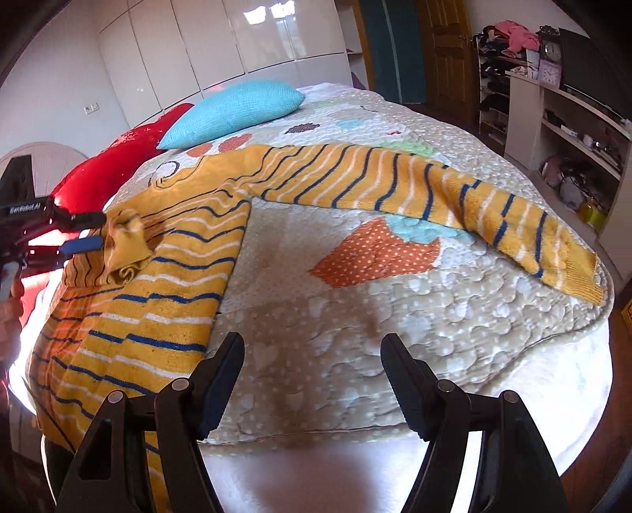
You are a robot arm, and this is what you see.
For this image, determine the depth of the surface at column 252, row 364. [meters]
approx. 0.145 meters
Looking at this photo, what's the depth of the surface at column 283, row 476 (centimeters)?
approx. 9.7 centimeters
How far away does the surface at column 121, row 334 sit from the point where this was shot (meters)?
approx. 0.161 meters
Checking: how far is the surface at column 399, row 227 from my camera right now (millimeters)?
approx. 193 millimeters
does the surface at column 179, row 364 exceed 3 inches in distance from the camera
yes
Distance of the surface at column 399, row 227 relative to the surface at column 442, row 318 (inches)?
approx. 3.4 inches
